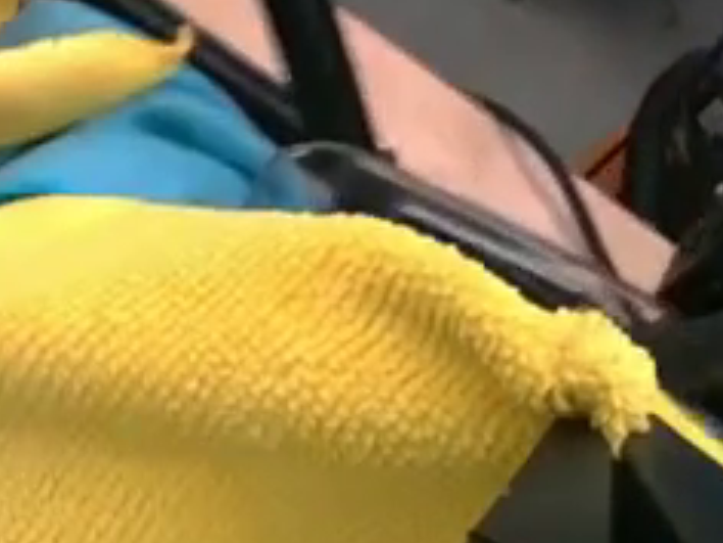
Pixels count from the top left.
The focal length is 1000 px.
In camera coordinates, point x=552, y=179 has a depth of 556 millimeters.
Looking at point x=709, y=19 and point x=430, y=4, the one further back is point x=709, y=19.
The estimated depth of point x=430, y=394 from the camera is 110 millimeters.
The picture puts point x=384, y=403 at a depth of 110 millimeters.
Point x=145, y=108 has a depth from the camera of 341 millimeters.
The direct distance between point x=552, y=179 and point x=384, y=403 works out to 463 millimeters.
From the viewpoint of this photo, point x=237, y=69 is 452 millimeters away.
